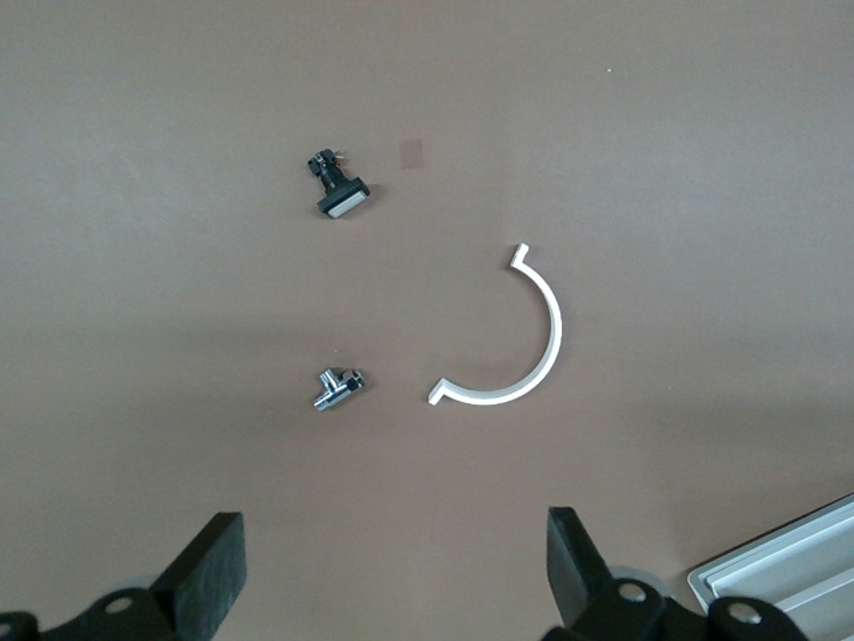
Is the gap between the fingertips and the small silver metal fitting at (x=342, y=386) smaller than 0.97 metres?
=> yes
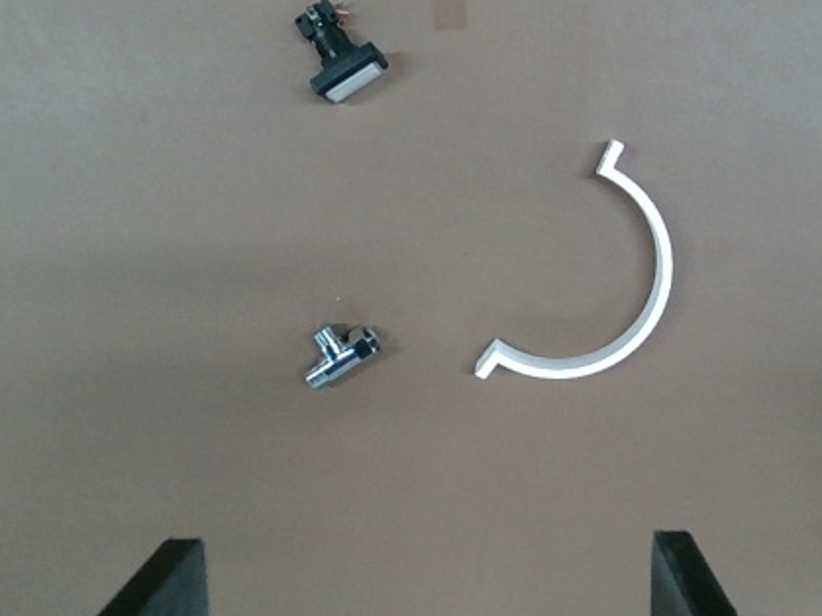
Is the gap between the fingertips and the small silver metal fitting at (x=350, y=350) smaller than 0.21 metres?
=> no
